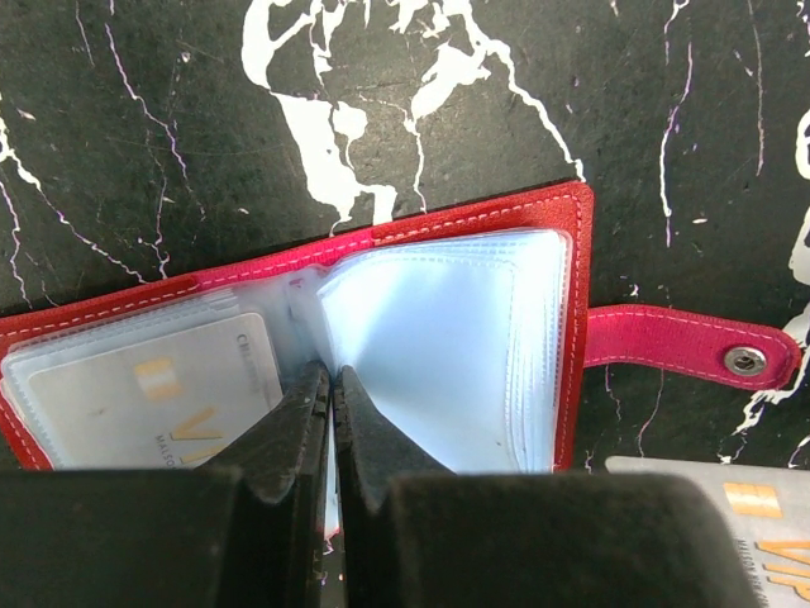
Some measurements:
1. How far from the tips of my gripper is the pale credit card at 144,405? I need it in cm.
5 cm
